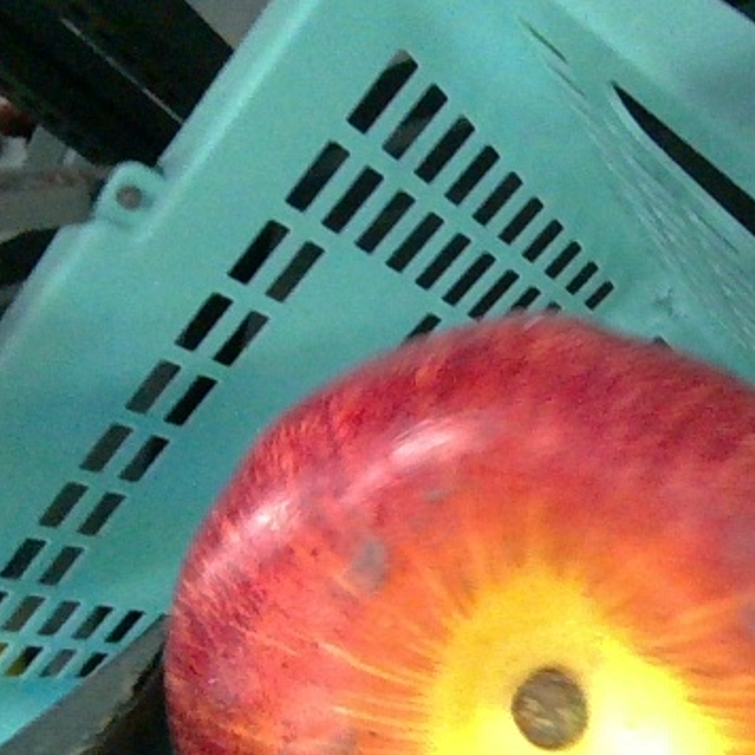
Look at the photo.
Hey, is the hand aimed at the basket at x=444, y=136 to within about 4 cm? yes
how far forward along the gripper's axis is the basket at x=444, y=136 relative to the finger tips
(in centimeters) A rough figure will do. 22 cm
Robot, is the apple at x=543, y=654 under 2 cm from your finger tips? no
